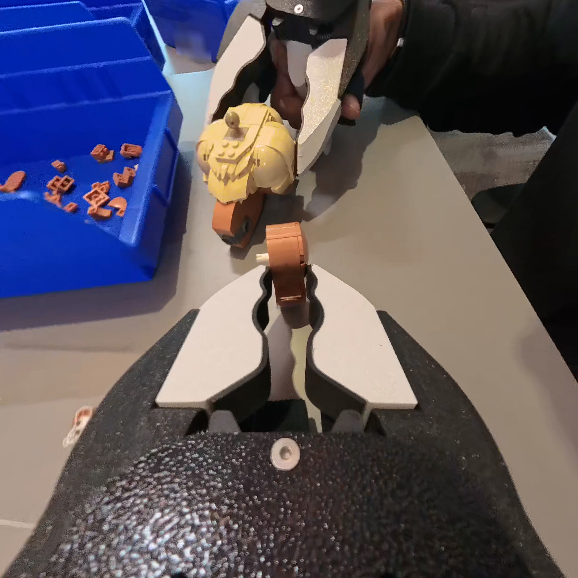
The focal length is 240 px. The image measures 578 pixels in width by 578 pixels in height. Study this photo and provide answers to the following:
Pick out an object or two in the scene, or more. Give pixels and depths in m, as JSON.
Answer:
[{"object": "black sleeve", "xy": [484, 56], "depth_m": 0.248}]

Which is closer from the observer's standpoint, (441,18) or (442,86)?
(441,18)

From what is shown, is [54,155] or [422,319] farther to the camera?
[54,155]

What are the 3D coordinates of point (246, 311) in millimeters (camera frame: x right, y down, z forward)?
(-16, 9, 92)

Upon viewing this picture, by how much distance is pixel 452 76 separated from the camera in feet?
0.843

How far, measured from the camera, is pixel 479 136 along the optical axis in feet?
5.195

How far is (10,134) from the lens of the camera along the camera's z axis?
0.263 metres

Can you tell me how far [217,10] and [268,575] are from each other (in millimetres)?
707

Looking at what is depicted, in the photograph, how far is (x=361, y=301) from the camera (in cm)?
9.8

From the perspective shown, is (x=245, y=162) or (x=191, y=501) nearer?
(x=191, y=501)

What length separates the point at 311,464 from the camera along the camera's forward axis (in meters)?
0.047

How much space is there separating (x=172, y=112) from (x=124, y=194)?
3.76 inches

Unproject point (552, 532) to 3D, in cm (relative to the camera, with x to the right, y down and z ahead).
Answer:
(13.3, 12.3, 12.2)

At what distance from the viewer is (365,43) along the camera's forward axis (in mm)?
168

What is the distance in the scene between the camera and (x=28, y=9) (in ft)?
1.006

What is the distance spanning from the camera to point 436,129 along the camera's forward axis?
313 mm

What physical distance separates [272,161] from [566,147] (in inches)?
8.21
